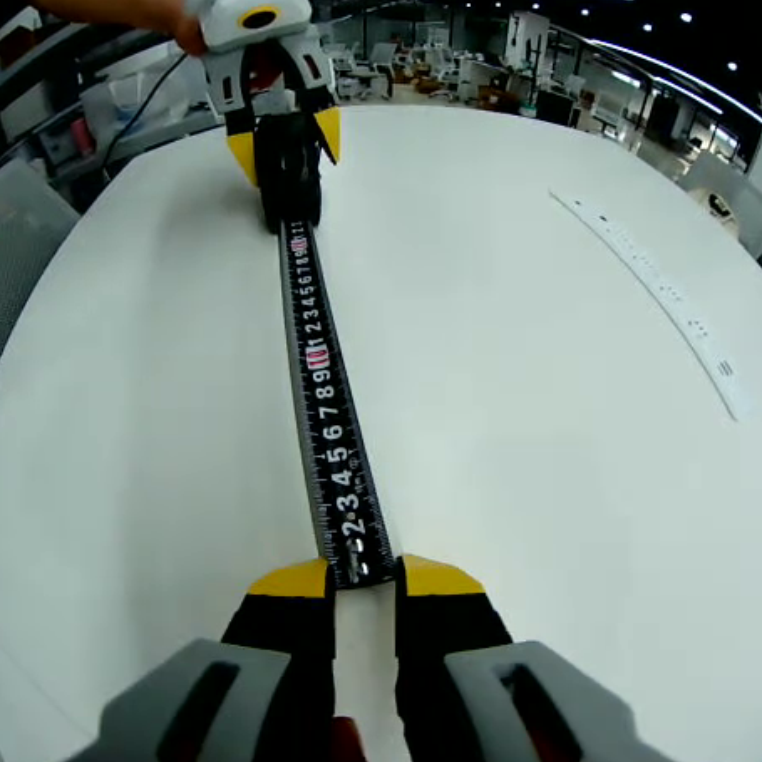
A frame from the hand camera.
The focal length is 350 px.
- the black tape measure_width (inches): 0.9
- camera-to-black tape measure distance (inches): 4.8
